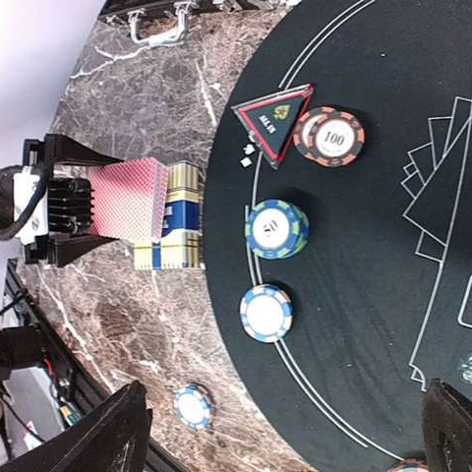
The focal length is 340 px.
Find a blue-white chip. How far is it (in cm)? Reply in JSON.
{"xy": [266, 313], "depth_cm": 23.4}
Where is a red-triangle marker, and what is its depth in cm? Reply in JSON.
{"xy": [271, 118], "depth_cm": 25.0}
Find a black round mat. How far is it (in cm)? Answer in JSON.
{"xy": [373, 295], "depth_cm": 21.3}
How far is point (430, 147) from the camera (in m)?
0.203
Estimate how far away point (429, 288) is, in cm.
19.8
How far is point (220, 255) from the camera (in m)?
0.267
